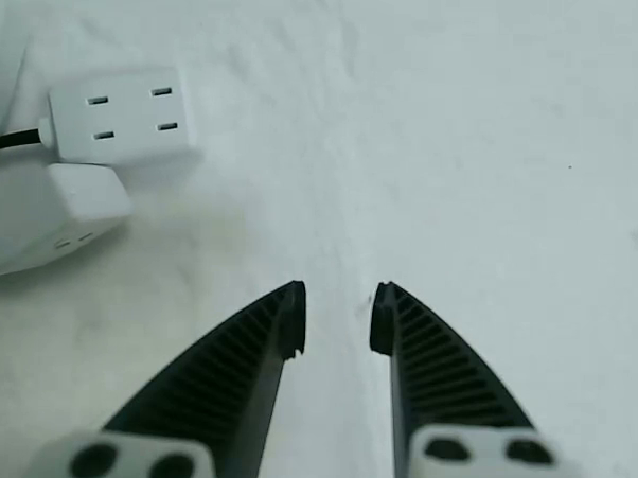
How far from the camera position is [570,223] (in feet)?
0.66

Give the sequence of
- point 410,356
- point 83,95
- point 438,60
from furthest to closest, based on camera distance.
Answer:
point 438,60 → point 83,95 → point 410,356

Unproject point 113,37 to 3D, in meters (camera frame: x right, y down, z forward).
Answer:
(-0.077, -0.075, 0.182)

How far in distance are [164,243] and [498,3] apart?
6.45 inches

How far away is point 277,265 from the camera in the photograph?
0.19m

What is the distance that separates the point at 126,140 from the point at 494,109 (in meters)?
0.14

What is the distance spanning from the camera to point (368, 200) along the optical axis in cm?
19.4

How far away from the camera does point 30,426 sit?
0.639 feet

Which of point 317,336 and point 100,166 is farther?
point 317,336

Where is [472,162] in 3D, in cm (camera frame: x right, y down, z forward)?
(6.3, -3.2, 19.5)

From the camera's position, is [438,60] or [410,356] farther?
[438,60]

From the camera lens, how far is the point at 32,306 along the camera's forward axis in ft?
0.62

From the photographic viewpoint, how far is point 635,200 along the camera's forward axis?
201 millimetres

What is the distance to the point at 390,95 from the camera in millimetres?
191

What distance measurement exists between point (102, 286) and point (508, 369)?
0.17 meters

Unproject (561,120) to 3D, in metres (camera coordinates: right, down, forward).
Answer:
(0.101, -0.049, 0.196)

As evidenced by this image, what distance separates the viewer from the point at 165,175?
188mm

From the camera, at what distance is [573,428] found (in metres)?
0.21

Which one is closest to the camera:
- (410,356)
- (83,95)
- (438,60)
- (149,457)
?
(149,457)

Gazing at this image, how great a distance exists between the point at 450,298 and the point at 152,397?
0.460 feet

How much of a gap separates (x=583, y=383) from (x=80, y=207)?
212mm

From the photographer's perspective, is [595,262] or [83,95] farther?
[595,262]

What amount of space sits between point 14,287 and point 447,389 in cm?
17.2
